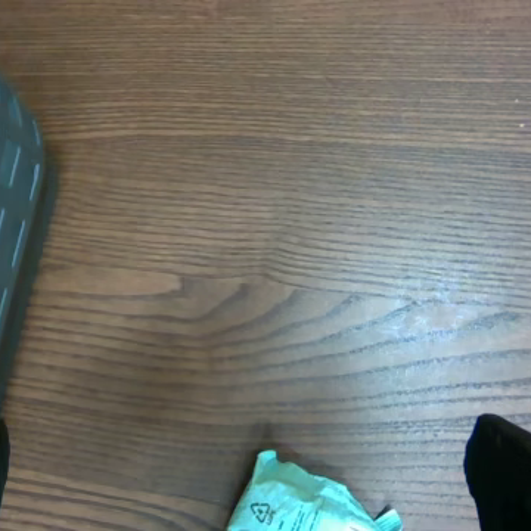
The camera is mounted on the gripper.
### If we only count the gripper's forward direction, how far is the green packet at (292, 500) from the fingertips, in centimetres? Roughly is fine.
8 centimetres

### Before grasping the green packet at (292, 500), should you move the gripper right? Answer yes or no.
yes

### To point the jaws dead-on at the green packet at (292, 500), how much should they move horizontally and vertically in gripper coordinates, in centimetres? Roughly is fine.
right by 3 centimetres / down by 13 centimetres

